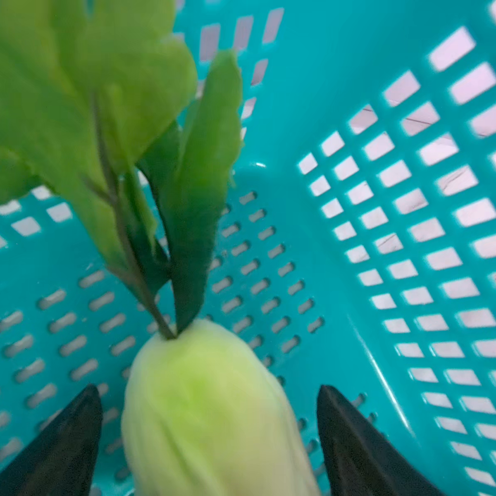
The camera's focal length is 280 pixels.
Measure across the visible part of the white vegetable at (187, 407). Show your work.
Physical size: about 4.9 cm
Opposite edges: (124, 407), (290, 407)
Size in the image = 290 - 124 = 166 px
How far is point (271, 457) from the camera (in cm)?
7.5
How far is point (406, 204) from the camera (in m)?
0.097
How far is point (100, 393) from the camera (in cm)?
10.2
